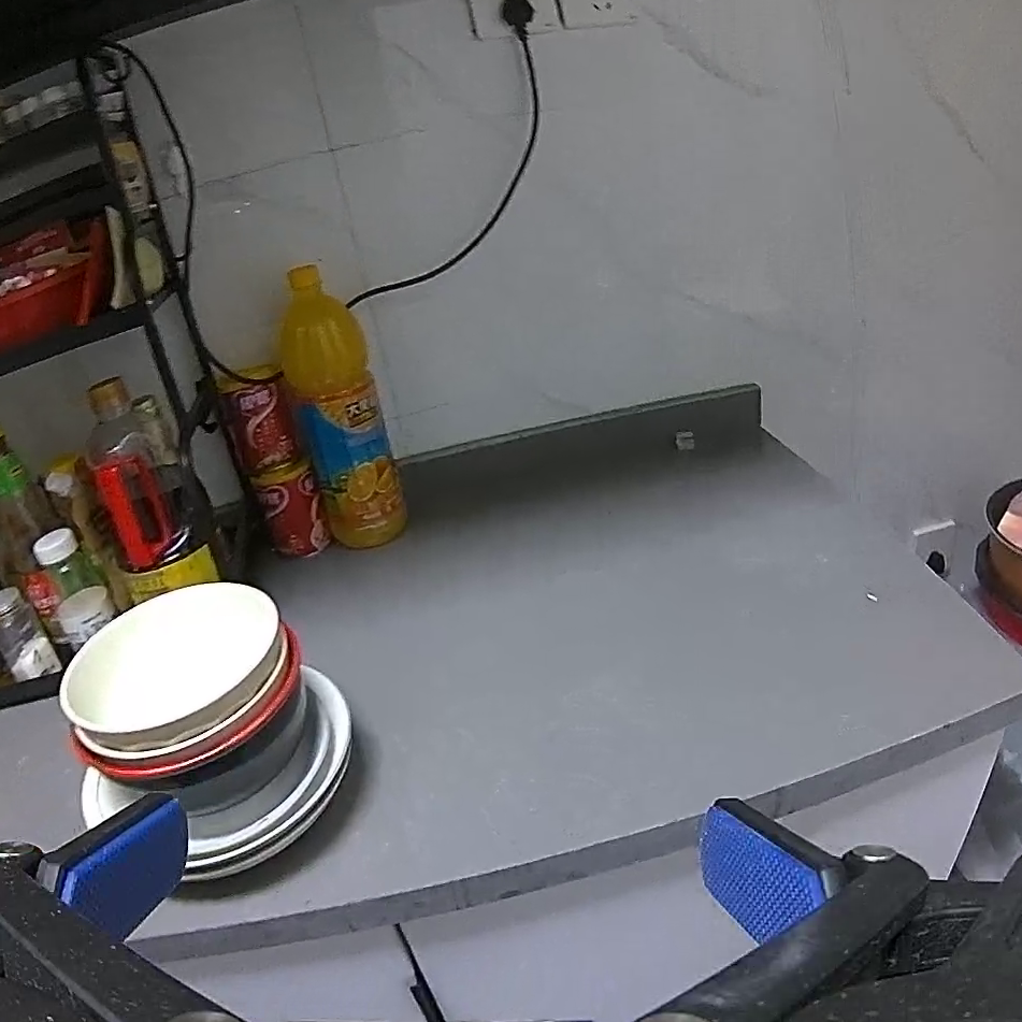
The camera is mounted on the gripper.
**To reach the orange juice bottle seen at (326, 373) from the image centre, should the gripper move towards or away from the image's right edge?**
away from

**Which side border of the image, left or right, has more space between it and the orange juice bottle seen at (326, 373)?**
right

